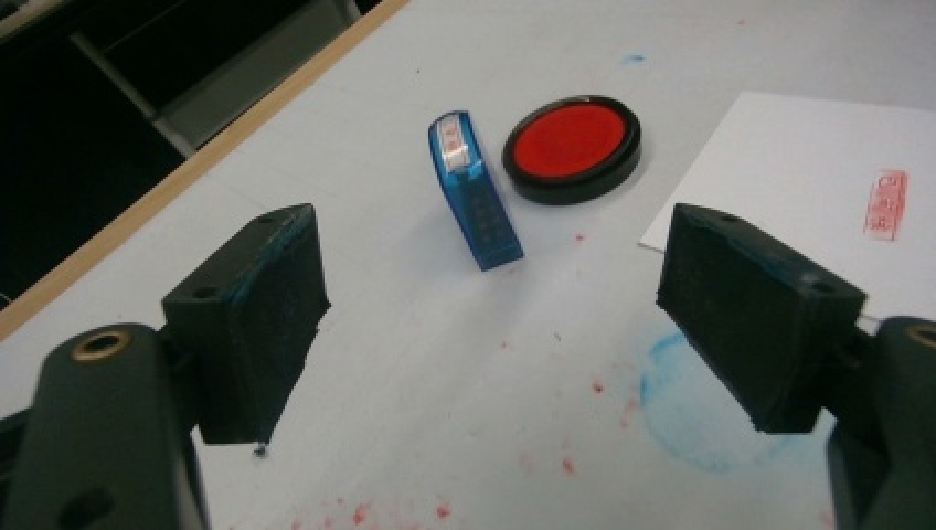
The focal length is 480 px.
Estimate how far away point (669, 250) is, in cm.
10.7
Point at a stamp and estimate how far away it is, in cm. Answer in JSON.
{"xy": [473, 188], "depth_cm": 18.9}
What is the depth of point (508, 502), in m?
0.159
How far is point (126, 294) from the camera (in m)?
0.315
